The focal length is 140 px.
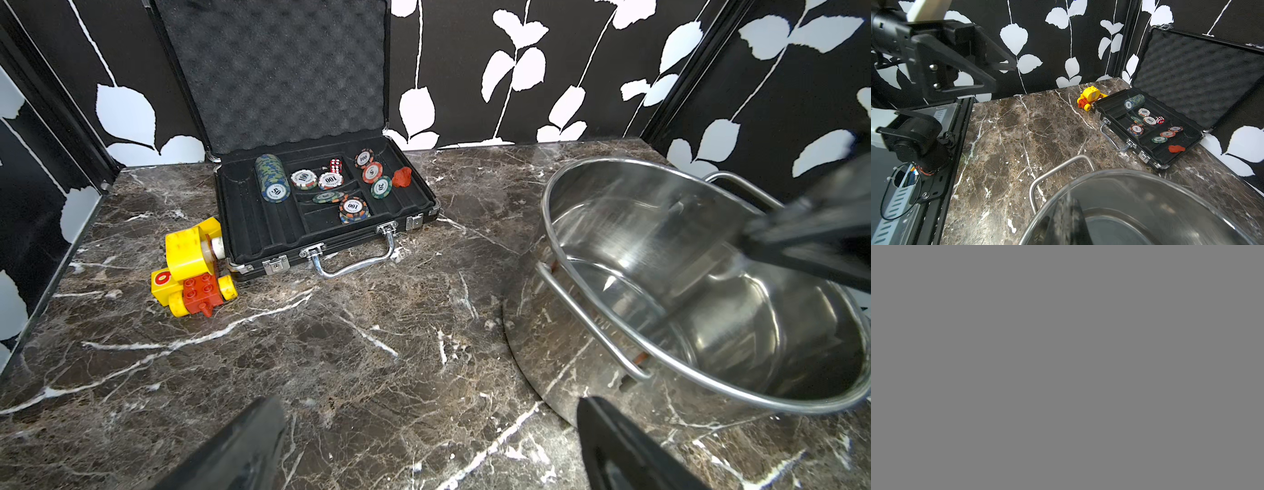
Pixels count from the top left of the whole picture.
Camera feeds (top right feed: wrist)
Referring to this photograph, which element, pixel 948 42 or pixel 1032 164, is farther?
pixel 1032 164

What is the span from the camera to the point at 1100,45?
636mm

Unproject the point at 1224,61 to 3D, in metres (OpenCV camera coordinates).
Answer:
(0.391, -0.148, 0.339)

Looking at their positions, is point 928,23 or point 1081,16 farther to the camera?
point 1081,16

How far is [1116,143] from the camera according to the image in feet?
1.425

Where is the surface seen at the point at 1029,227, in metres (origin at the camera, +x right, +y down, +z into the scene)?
(-0.040, 0.103, 0.150)

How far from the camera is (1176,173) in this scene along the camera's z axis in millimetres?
365

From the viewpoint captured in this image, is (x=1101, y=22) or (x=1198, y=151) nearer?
(x=1198, y=151)

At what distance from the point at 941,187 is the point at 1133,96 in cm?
67.0

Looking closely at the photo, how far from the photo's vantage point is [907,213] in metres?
0.302

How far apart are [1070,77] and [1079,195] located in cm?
58.2

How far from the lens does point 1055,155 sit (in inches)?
15.98

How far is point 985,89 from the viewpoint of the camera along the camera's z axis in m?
0.179

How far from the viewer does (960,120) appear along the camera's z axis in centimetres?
50.8

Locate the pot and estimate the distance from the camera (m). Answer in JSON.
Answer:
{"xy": [1126, 172], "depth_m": 0.189}

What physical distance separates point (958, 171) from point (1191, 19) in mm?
783

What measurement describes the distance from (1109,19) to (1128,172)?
2.060ft

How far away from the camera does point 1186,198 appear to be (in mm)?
170
